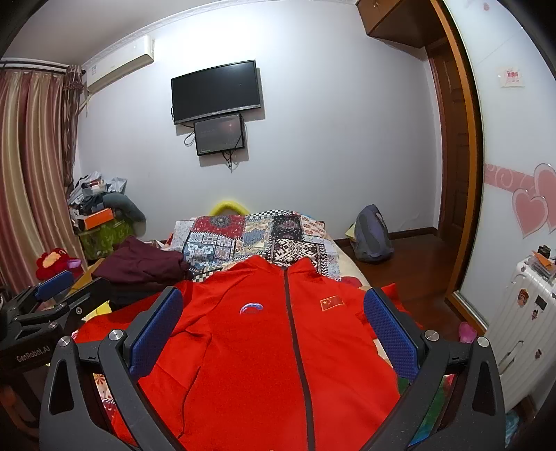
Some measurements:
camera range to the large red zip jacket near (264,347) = 0.39 metres
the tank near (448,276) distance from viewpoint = tank not visible
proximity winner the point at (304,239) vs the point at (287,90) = the point at (304,239)
